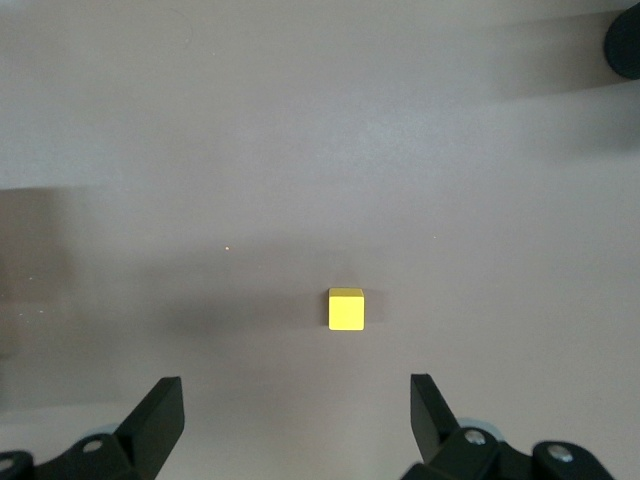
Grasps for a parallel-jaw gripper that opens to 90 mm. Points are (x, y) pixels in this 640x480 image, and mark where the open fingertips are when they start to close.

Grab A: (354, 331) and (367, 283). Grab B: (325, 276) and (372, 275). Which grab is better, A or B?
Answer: A

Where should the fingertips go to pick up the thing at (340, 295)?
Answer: [[322, 306], [369, 306]]

